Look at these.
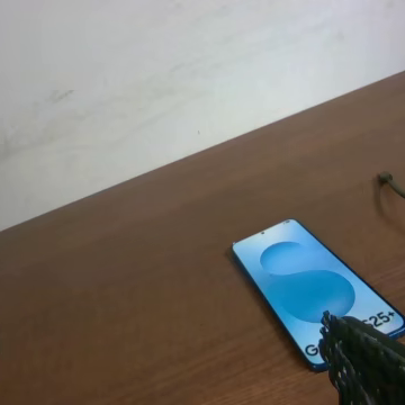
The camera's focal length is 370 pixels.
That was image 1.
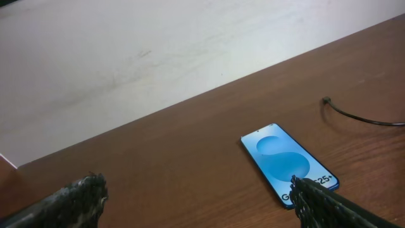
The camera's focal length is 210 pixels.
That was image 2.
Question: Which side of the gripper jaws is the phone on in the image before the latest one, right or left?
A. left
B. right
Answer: B.

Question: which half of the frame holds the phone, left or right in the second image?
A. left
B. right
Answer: B.

